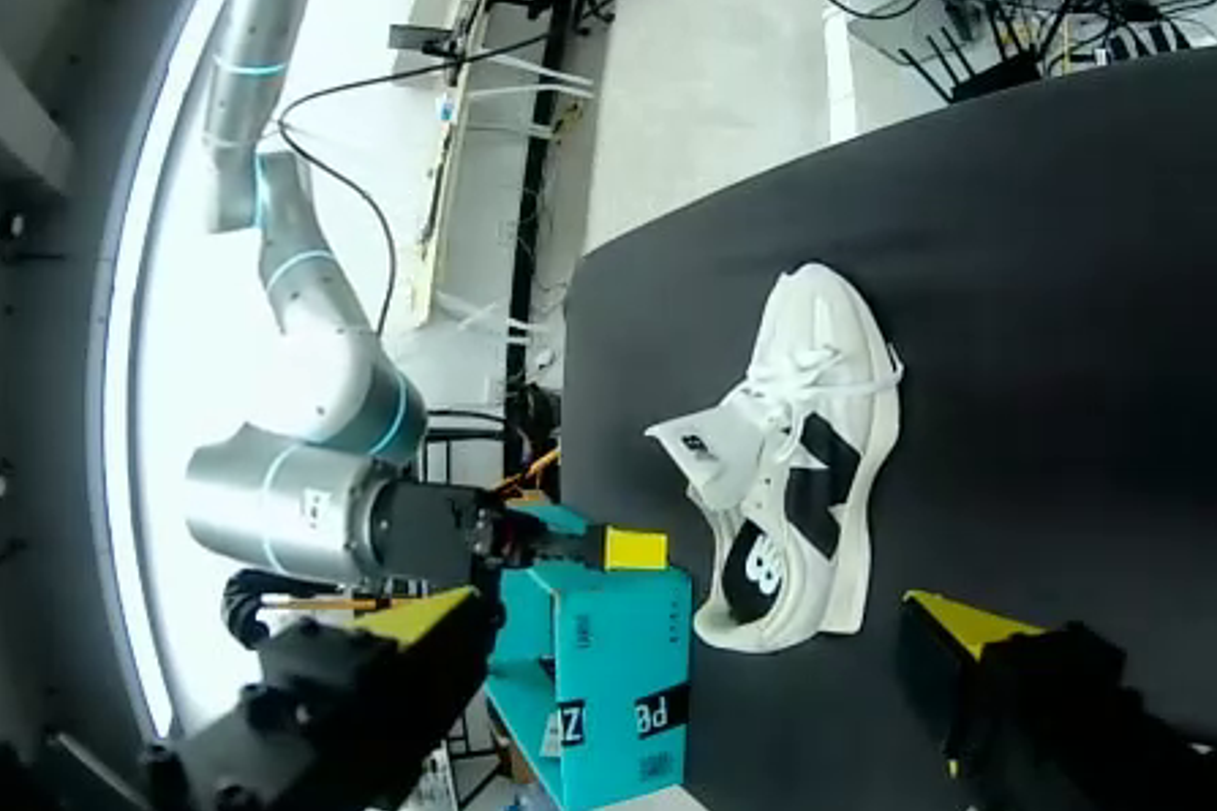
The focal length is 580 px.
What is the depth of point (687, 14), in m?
2.08
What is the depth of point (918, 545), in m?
0.37
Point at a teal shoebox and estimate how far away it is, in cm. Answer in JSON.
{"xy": [589, 665], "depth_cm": 52.3}
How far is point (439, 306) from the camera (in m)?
3.11
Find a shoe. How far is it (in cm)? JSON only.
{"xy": [782, 461], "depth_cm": 36.8}
